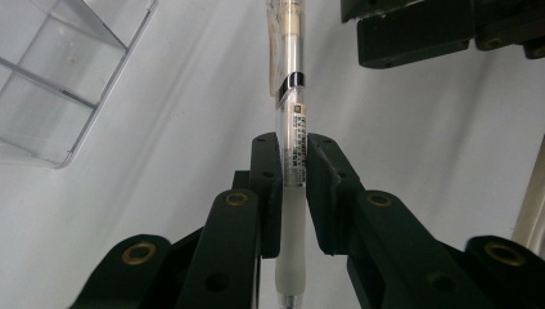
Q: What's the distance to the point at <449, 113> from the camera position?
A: 7.2 in.
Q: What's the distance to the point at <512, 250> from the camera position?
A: 2.4 in.
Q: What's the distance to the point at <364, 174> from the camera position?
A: 6.8 in.
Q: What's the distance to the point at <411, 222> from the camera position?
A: 2.6 in.
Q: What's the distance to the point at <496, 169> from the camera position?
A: 7.1 in.
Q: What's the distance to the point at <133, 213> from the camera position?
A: 6.5 in.
